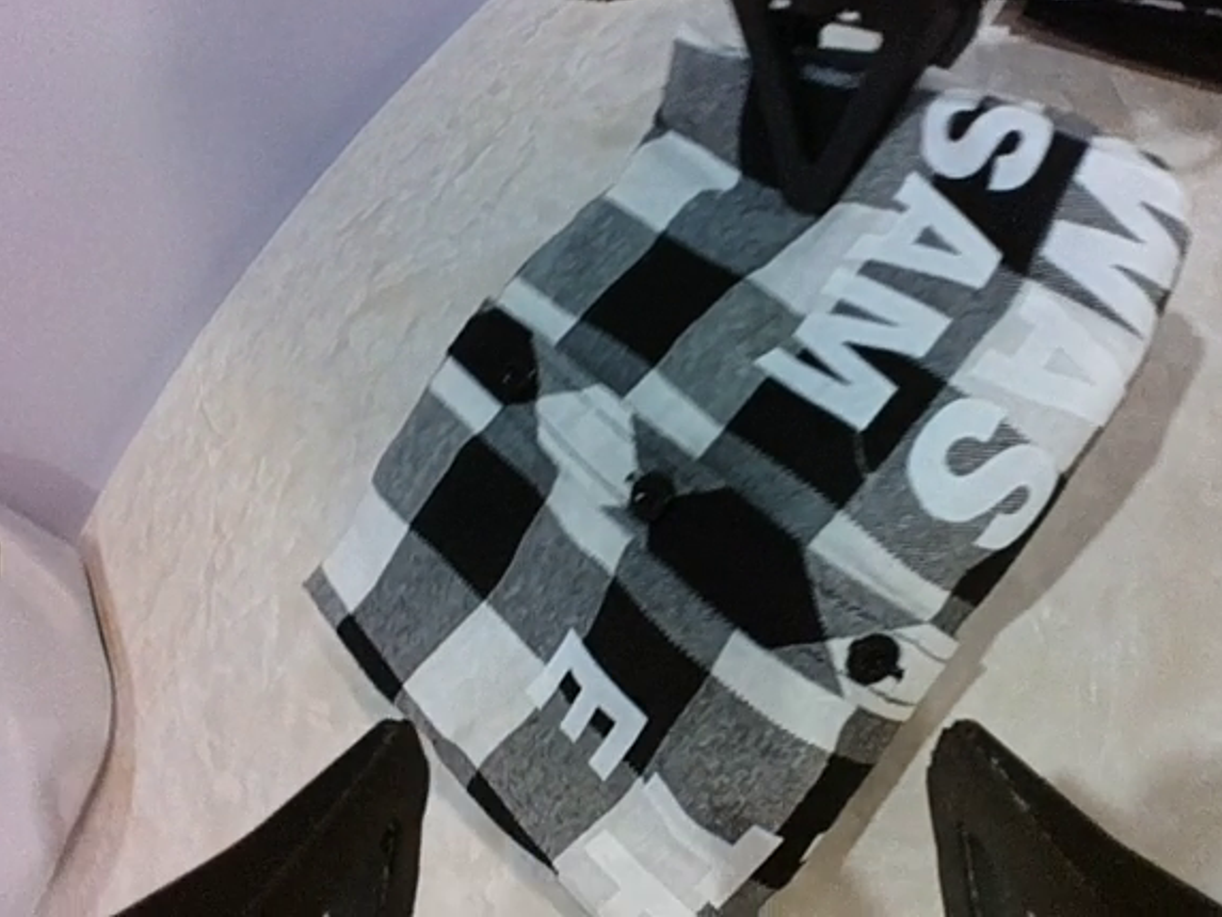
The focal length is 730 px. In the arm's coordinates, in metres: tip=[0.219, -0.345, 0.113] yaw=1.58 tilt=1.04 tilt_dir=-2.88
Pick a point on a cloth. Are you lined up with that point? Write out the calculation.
Cloth: at (696, 502)
Going straight down, the gripper lands at: (790, 777)
Error right in the image ≈ -0.020 m
Error up in the image ≈ 0.068 m
Image right, in the arm's axes = (cos(yaw), sin(yaw)) = (cos(1.58), sin(1.58)) = (-0.009, 1.000)
Image up, in the arm's axes = (-sin(yaw), cos(yaw)) = (-1.000, -0.009)
Move = error right × image right + error up × image up = -0.020 × (-0.009, 1.000) + 0.068 × (-1.000, -0.009) = (-0.068, -0.021) m
New position = tip + move = (0.219, -0.345) + (-0.068, -0.021) = (0.151, -0.366) m
Length of the move = √((-0.068)² + (-0.021)²) = 0.071 m
Lined up (within 0.02 m)? 0.071 ≥ 0.02, so no
